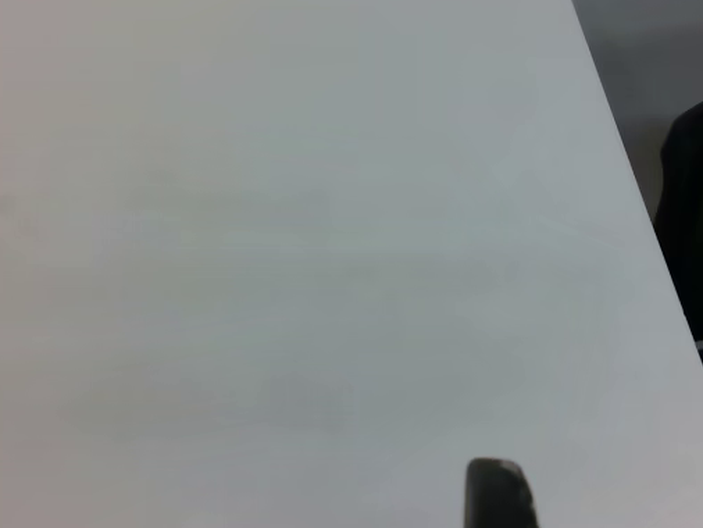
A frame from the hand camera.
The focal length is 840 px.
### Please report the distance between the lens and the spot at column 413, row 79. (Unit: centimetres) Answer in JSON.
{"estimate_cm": 65.1}

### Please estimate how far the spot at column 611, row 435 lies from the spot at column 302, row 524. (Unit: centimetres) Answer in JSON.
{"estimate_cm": 19.2}

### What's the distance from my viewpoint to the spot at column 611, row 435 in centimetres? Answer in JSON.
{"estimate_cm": 50.5}

